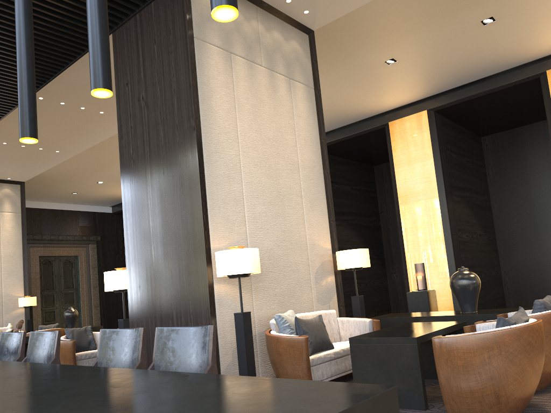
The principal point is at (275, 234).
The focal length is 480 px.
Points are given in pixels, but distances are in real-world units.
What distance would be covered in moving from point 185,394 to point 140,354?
137 cm

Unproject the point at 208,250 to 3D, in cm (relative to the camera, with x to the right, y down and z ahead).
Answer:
(-59, 14, 422)

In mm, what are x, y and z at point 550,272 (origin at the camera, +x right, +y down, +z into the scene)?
(6075, 844, 10514)

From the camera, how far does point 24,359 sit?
3.49 m

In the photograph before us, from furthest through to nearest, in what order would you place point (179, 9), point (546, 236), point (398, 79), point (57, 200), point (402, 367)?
point (57, 200) → point (546, 236) → point (398, 79) → point (179, 9) → point (402, 367)

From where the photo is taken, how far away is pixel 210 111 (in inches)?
177

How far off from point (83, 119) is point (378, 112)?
574cm

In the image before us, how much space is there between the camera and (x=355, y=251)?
530 cm

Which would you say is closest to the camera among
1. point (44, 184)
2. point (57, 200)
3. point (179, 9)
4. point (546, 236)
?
point (179, 9)

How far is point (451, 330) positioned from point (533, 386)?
38.8 inches

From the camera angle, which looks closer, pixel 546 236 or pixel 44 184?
pixel 546 236

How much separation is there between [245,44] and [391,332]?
10.8 feet

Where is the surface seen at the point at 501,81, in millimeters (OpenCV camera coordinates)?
(4038, -2743, 8521)

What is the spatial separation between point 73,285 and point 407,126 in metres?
11.7

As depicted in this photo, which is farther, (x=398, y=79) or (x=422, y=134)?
(x=422, y=134)

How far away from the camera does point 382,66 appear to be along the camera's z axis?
7.79m

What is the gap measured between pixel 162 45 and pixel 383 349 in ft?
11.4

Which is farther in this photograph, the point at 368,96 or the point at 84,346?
the point at 368,96

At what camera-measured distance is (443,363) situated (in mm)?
3081

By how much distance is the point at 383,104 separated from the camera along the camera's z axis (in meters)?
9.46

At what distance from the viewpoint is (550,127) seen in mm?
8022

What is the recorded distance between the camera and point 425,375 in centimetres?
442

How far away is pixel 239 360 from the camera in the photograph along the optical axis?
3.96 m
